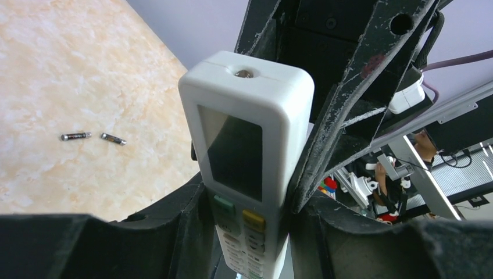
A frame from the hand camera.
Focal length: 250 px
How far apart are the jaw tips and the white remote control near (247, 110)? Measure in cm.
8.6
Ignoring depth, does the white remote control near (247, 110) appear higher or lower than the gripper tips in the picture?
higher
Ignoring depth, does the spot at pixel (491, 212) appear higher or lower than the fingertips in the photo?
lower
